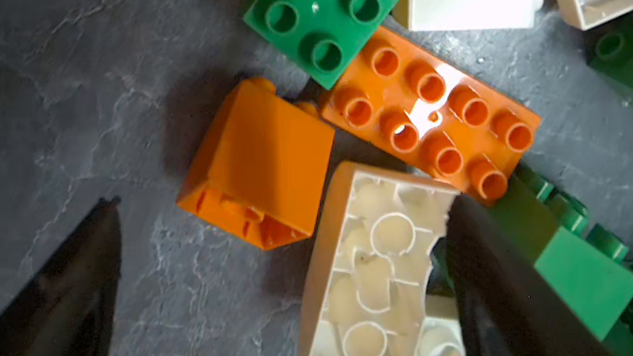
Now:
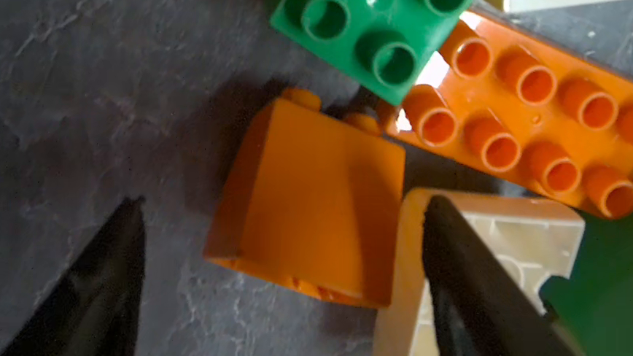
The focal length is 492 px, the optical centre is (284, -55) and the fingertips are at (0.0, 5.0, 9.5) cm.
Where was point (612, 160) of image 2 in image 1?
[489, 154]
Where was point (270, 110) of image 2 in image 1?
[237, 89]
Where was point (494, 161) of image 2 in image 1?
[400, 144]
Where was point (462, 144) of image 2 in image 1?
[378, 131]
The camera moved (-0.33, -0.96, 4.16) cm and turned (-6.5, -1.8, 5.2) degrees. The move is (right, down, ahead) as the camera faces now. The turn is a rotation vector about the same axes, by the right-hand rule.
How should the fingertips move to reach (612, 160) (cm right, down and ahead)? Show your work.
Same point in image 1: (489, 154)
Lens distortion: small
Corrected for the turn = (489, 154) rotated by (6.5, 1.8, -5.2) degrees = (514, 74)
Disparity in x = 514 - 612 = -98 px
Pixels from centre = 514 - 284 = 230 px
Depth = (focal length * move right - pixels from centre * move ahead) / disparity = (492 * (-0.33) - 230 * 4.16) / (-98) = (-162.36 - 956.8) / (-98) = -1119.16 / (-98) = 11.4 cm
Right of the camera: about 7.6 cm
Down from the camera: about 4.7 cm
From the fingertips = (right, down, depth) - fingertips = (7.6, 4.7, 11.4) - (0.0, 5.0, 9.5) = (7.6, -0.3, 1.9) cm
Is that point where the fingertips would close? no
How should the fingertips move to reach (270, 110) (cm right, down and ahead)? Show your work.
Same point in image 1: (237, 89)
Lens distortion: small
Corrected for the turn = (237, 89) rotated by (6.5, 1.8, -5.2) degrees = (264, 33)
Disparity in y = 33 - 110 = -77 px
Pixels from centre = 33 - (-55) = 88 px
Depth = (focal length * move down - pixels from centre * move ahead) / disparity = (492 * (-0.96) - 88 * 4.16) / (-77) = (-472.32 - 366.08) / (-77) = -838.4 / (-77) = 10.9 cm
Right of the camera: about -0.3 cm
Down from the camera: about 3.4 cm
From the fingertips = (right, down, depth) - fingertips = (-0.3, 3.4, 10.9) - (0.0, 5.0, 9.5) = (-0.3, -1.6, 1.4) cm
Is that point where the fingertips would close? no
